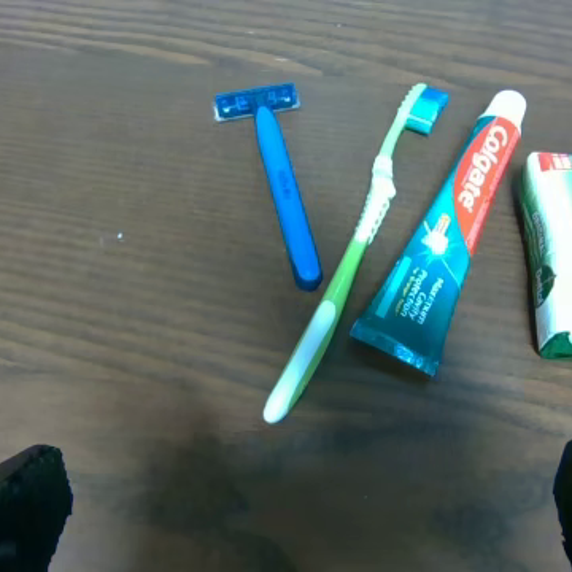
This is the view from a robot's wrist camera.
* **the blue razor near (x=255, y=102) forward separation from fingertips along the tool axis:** 7.8 inches.
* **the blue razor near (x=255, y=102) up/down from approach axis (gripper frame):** Up: 1.7 inches.
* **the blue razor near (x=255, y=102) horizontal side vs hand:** Left.
